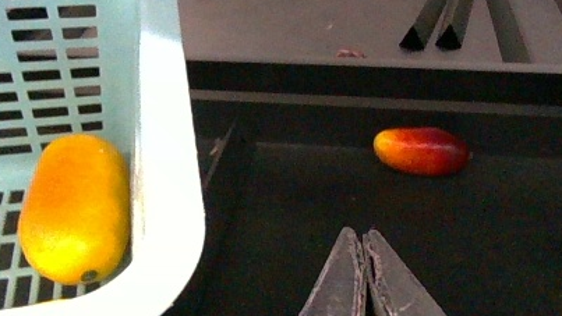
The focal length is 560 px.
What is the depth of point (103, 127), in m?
0.402
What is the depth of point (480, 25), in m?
1.117
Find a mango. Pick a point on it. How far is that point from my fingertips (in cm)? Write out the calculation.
Where the fingertips would meet: pixel (358, 249), depth ≈ 10.0 cm
Mango: pixel (427, 152), depth ≈ 72.0 cm
Forward = object depth − fingertip depth = 72.0 − 10.0 = 62.0 cm
Right of the fingertips ≈ 13.8 cm
Down from the fingertips ≈ 1.3 cm
Straight-line distance = √(forward² + right² + down²) = √(62.0² + 13.8² + 1.3²) = 63.5 cm
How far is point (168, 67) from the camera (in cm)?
22.9
